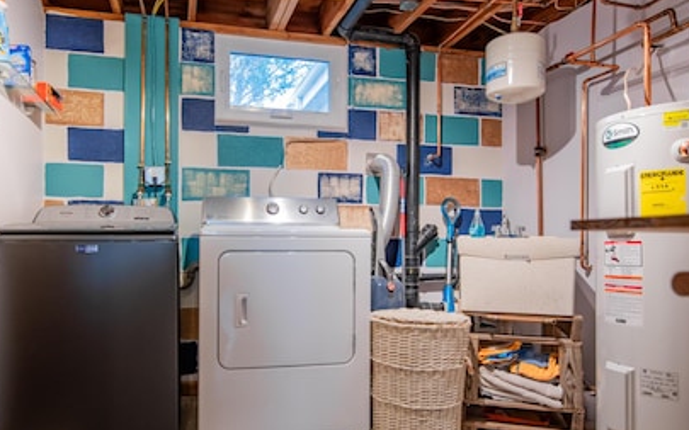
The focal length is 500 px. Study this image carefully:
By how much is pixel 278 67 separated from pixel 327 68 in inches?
12.3

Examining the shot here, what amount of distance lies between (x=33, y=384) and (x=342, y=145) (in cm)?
210

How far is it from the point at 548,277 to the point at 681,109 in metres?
0.92

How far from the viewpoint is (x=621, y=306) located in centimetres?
192

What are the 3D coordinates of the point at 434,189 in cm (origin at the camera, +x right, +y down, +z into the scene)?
(58, -16, 333)

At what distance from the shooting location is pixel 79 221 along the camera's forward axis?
2.18m

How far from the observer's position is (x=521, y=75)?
2733 millimetres

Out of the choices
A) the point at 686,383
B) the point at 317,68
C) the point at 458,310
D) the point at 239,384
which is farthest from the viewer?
the point at 317,68

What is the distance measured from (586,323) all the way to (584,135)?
1034mm

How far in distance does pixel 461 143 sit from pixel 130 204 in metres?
2.15

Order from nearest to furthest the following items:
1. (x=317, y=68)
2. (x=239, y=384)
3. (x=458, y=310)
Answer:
(x=239, y=384) < (x=458, y=310) < (x=317, y=68)

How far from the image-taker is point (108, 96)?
2.76 m

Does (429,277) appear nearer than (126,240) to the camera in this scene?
No

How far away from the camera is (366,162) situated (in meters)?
3.20

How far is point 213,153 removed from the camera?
2.91 meters

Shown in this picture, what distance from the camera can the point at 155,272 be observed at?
79.1 inches

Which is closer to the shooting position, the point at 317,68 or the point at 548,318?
the point at 548,318

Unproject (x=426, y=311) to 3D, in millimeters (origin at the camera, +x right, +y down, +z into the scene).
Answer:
(389, 474, 2442)

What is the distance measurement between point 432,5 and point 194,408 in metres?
2.68

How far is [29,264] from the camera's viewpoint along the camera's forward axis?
1846mm

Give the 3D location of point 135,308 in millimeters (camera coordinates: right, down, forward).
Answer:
(-866, 386, 1972)

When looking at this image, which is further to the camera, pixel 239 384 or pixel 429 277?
pixel 429 277

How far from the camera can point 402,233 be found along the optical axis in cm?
315
